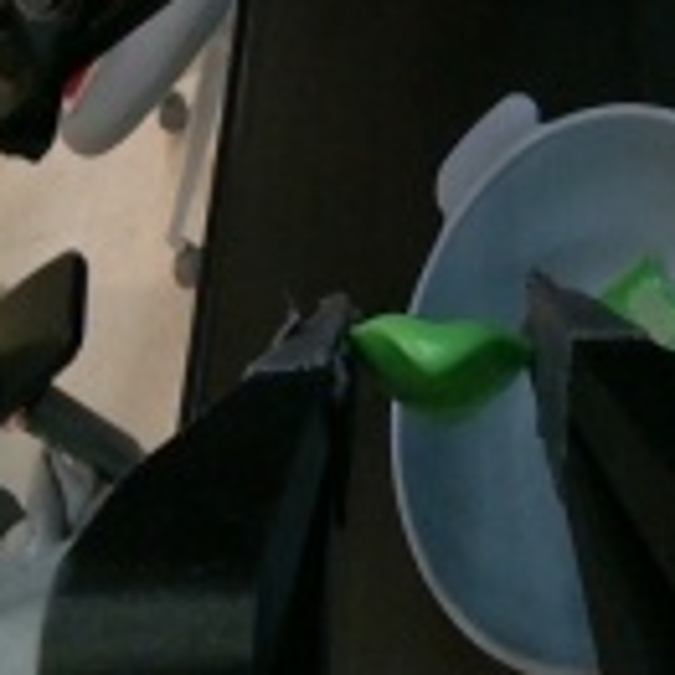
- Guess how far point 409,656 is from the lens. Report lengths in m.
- 0.281 m from the camera.
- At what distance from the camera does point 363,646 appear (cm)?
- Looks like 29.5 cm.
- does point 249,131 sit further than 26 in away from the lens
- nope
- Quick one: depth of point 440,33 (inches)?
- The camera is 14.9 in from point 440,33.
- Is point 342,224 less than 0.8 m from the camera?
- yep
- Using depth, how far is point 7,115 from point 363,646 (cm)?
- 45.7 cm or so.
